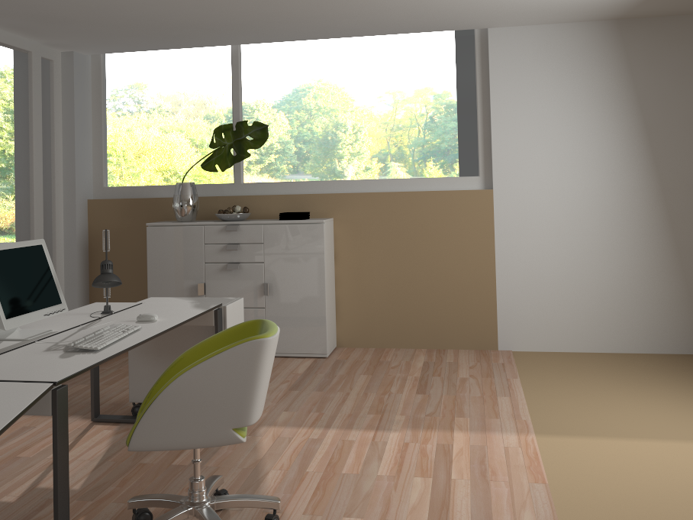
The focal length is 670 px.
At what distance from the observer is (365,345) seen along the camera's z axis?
5783mm

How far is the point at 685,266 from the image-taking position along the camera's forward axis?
527 centimetres

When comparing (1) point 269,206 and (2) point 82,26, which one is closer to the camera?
(2) point 82,26

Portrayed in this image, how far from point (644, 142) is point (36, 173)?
16.1 ft

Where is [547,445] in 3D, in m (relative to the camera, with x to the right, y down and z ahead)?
(1.03, 0.94, 3.60)

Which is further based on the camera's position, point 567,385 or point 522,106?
point 522,106

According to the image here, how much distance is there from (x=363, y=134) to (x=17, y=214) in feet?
9.41

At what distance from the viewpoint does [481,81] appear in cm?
546

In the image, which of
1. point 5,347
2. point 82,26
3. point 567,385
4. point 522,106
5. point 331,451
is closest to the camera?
point 5,347

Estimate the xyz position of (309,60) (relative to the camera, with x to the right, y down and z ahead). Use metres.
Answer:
(-0.32, -1.74, 5.71)

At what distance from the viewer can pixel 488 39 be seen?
17.5ft

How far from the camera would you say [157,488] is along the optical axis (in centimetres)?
321

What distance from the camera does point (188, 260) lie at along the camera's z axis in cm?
558

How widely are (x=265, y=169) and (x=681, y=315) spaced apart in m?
3.57

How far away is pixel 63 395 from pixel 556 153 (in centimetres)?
416

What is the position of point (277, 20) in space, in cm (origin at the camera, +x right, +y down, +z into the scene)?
(-52, -180, 488)

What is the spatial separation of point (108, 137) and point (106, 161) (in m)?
0.23

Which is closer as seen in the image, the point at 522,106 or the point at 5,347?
the point at 5,347

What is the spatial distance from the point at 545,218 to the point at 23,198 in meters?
4.19

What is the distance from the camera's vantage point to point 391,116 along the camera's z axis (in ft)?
18.5

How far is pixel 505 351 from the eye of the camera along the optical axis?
554 centimetres

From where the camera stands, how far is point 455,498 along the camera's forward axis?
3.04 meters

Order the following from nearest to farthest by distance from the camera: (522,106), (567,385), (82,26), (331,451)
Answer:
(331,451)
(567,385)
(82,26)
(522,106)
